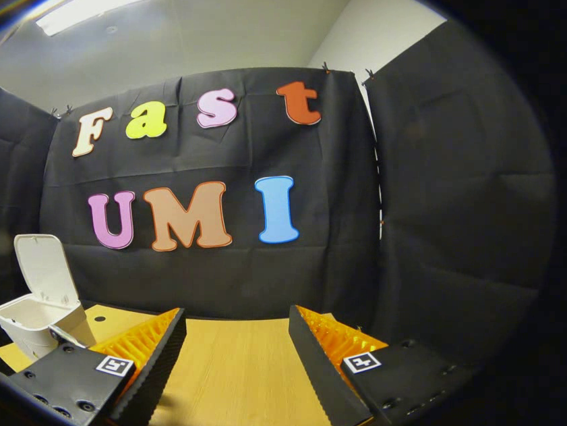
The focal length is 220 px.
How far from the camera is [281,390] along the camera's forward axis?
362mm

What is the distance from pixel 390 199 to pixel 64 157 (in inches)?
68.77

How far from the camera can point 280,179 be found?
88.7 cm

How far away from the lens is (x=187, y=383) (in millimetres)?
350

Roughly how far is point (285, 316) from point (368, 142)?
36.60 inches

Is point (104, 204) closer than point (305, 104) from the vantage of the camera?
Yes

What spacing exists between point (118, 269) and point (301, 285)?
0.801 metres

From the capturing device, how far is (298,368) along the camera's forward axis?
0.459 metres

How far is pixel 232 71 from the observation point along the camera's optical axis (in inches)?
39.00

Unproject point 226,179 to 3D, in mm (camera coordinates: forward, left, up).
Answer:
(865, 223, 158)

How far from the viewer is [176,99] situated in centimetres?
92.0

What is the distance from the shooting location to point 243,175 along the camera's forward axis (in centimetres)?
87.6

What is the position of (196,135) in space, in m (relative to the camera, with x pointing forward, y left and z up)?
(0.891, 0.369, 0.407)

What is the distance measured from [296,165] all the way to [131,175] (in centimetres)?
73.7

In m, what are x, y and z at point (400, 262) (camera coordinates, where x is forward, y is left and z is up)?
(0.794, -0.486, -0.206)

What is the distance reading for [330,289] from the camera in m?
0.846

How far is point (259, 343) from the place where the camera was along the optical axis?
594 mm

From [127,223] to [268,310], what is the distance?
0.739 meters

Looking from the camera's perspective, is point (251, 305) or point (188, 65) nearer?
point (251, 305)

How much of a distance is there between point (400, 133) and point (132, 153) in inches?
46.90
